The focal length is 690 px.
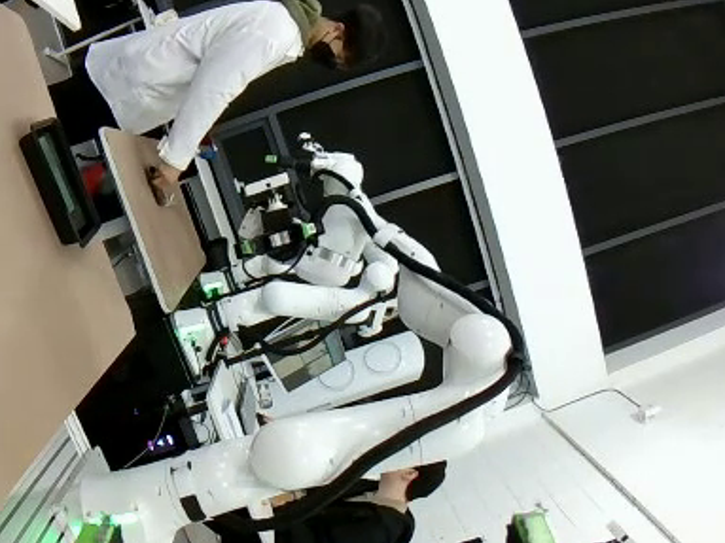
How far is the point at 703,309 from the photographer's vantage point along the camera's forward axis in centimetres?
559.3

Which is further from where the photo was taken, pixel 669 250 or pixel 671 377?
pixel 669 250

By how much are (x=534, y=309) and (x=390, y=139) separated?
1675 millimetres

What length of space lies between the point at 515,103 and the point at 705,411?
101.62 inches

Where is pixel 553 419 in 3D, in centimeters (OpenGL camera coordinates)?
(149.0, -111.8, -508.9)

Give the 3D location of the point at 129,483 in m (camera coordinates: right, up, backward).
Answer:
(-0.356, -0.321, -0.973)

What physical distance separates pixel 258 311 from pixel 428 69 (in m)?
3.335

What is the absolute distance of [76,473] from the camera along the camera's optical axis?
0.986 metres

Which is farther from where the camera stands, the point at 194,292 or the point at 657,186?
the point at 657,186

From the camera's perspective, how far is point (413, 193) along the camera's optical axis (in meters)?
5.145

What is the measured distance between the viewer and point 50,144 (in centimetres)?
94.8

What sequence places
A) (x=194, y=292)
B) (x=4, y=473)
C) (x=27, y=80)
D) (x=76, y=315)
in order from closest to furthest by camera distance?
(x=4, y=473)
(x=76, y=315)
(x=27, y=80)
(x=194, y=292)

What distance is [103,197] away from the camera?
7.500ft

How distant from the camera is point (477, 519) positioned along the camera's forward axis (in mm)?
4184

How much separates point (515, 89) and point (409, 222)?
1.275 meters

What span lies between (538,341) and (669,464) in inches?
58.91

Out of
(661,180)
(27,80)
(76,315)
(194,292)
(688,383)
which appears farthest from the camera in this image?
(661,180)

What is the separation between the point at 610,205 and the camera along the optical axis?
17.392 ft

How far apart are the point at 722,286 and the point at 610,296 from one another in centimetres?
117.2

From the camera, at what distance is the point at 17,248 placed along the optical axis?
0.738 metres

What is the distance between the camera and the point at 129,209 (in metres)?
1.958

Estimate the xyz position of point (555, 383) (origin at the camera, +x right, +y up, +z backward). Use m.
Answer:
(1.540, -0.864, -5.259)

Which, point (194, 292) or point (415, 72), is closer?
point (194, 292)
